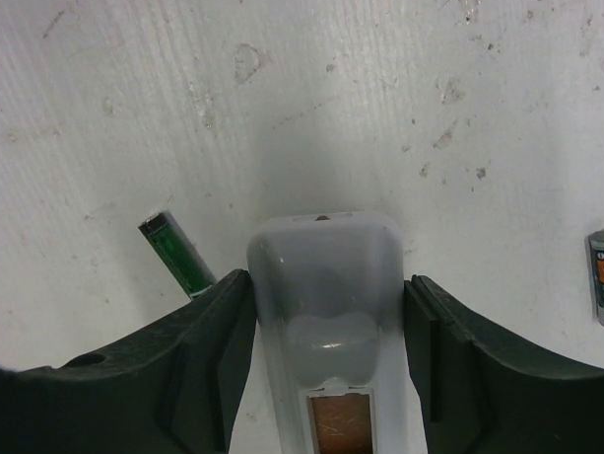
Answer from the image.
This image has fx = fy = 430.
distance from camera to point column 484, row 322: 9.5 cm
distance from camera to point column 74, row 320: 18.0 cm
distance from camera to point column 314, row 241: 12.7 cm
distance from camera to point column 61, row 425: 5.1 cm
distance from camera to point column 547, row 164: 15.8 cm
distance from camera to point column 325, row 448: 14.8 cm
